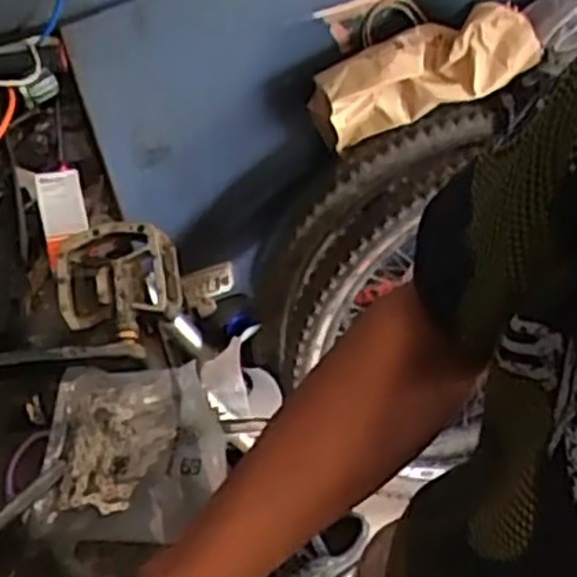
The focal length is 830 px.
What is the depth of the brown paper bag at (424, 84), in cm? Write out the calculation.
Opposite edges: (311, 115), (535, 30)
True size ≈ 31.8 cm
Size in pixels = √((535 − 311)² + (115 − 30)²) = 240 px
Depth = focal length × true size ÷ size in pixels = 830 × 31.8 ÷ 240 = 110.0 cm
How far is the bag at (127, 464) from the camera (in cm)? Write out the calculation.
Opposite edges: (42, 466), (227, 465)
True size ≈ 14.6 cm
Size in pixels = √((227 − 42)² + (466 − 465)²) = 185 px
Depth = focal length × true size ÷ size in pixels = 830 × 14.6 ÷ 185 = 65.5 cm
